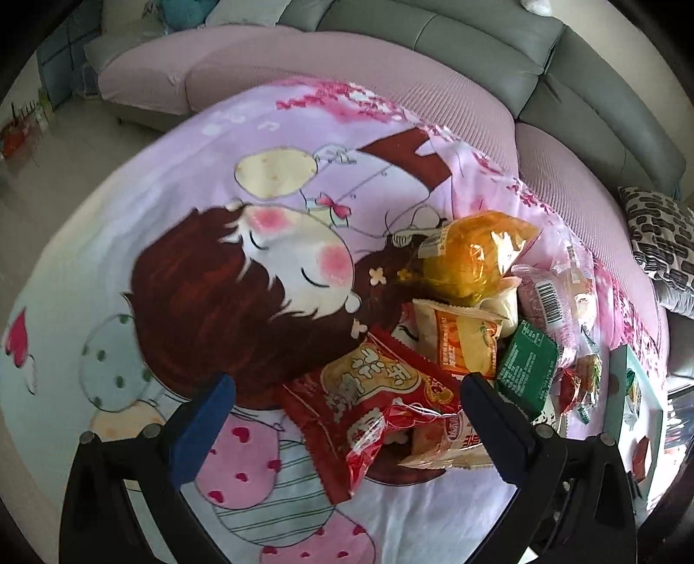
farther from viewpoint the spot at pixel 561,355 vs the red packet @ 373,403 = The spot at pixel 561,355
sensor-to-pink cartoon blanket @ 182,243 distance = 0.149 m
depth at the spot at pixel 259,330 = 0.145 m
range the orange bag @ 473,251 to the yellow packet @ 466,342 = 0.055 m
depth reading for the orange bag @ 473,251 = 0.148 m
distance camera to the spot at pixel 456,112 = 0.362 m
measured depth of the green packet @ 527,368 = 0.139 m
